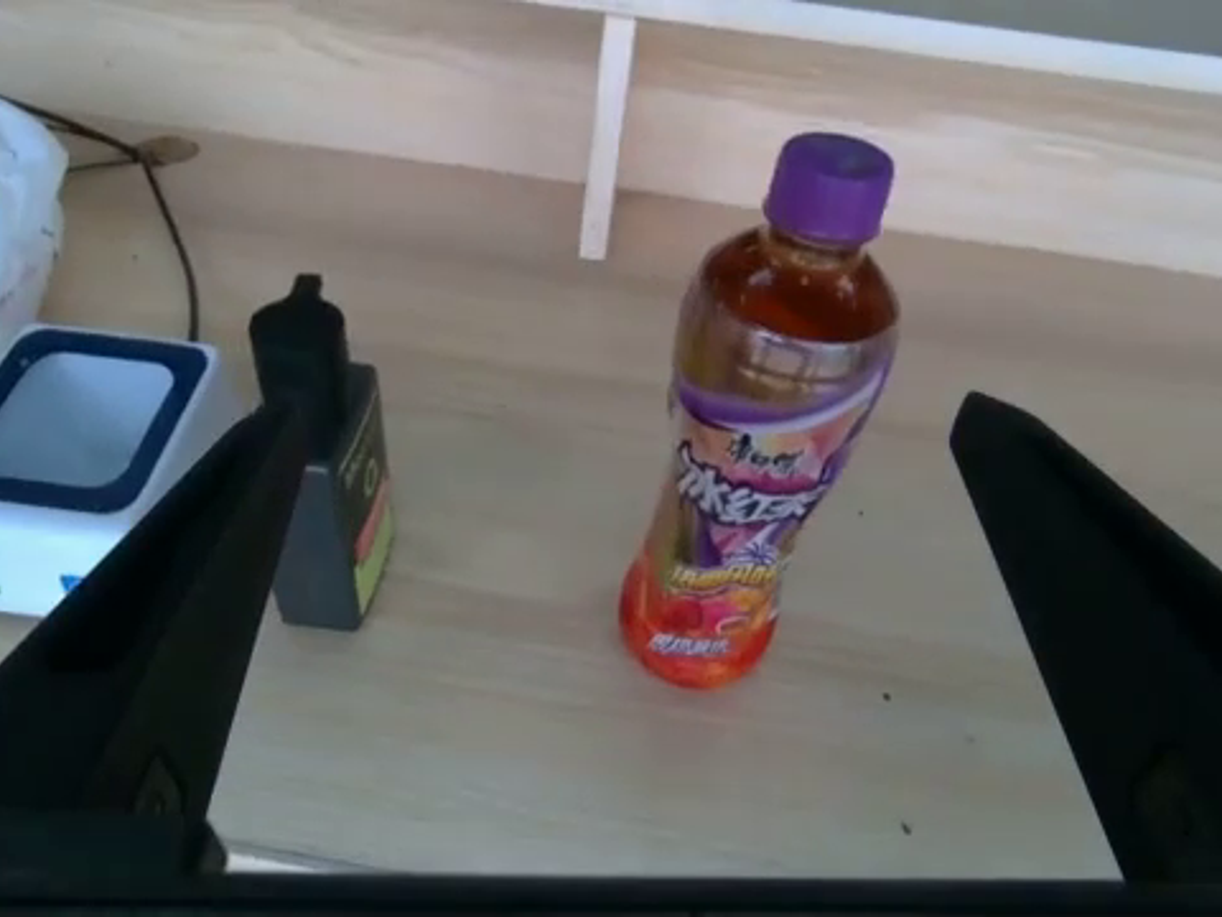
the purple cap how wide
Use millimetres. Leave out the unit.
27
From the camera's point of view, is the bottle at (785, 340) or the white box scanner farther away?
white box scanner
Depth estimate for the purple cap, please. Use millimetres. Leave out the unit.
202
